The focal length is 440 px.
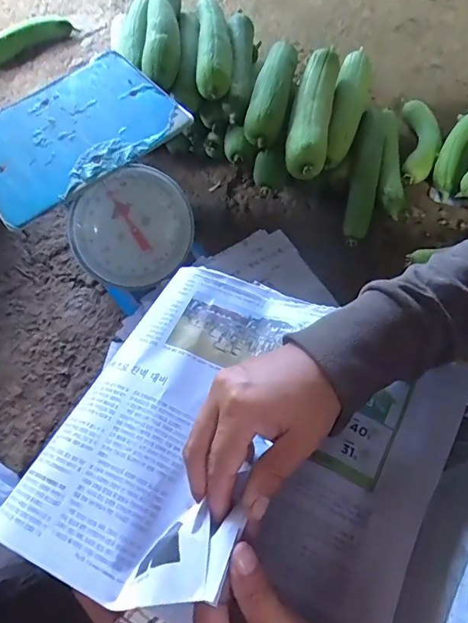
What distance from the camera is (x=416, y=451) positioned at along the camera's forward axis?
1.128 feet

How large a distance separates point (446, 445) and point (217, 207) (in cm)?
68.1

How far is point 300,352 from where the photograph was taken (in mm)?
284

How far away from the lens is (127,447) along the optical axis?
0.341 metres

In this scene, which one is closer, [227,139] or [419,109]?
[227,139]

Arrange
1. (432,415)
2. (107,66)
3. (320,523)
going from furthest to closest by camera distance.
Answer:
1. (107,66)
2. (432,415)
3. (320,523)

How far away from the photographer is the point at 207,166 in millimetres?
933

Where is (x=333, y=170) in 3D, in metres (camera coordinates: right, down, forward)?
(0.194, -0.277, 0.850)

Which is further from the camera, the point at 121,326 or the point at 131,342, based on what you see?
the point at 121,326

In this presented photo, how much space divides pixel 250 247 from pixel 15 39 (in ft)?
3.128

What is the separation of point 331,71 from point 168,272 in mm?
491

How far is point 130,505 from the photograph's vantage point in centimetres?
31.5

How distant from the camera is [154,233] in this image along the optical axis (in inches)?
30.24

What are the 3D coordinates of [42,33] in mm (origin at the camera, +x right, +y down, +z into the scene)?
(-536, -779, 1223)

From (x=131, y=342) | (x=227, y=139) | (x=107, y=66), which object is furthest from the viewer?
(x=227, y=139)

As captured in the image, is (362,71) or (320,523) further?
(362,71)

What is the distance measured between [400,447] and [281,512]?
11.0 centimetres

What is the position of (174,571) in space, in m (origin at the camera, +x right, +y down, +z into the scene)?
(-0.033, 0.147, 0.246)

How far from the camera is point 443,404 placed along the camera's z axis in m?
0.371

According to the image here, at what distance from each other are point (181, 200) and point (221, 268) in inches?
5.70

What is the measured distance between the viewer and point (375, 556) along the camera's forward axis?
0.312m

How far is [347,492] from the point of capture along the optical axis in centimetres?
33.7

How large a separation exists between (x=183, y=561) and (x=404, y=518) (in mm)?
172
